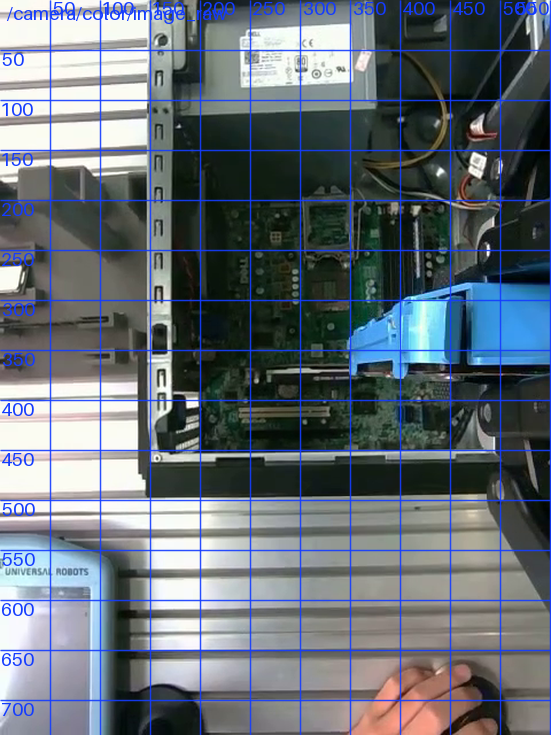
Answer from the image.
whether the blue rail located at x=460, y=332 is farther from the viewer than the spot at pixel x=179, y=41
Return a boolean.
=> false
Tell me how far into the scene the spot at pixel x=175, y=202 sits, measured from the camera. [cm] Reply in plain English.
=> That's 29.9 centimetres.
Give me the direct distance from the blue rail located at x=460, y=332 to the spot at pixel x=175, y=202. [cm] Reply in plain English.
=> Roughly 23.6 centimetres.
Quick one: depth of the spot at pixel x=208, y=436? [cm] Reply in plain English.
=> Somewhere near 44.2 centimetres.
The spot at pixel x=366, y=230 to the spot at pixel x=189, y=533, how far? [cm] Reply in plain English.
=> It's about 34.9 centimetres.
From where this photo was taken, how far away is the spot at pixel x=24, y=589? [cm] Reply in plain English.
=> Estimated at 42.8 centimetres.
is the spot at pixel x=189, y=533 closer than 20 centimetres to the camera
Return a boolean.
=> false
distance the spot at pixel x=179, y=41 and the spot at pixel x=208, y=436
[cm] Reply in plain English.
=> Close to 31.8 centimetres.
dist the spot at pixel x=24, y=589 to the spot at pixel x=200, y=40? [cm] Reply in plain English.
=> About 49.0 centimetres, straight-line.
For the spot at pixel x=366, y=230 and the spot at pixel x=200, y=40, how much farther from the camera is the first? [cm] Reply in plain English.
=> The gap is 13.3 centimetres.
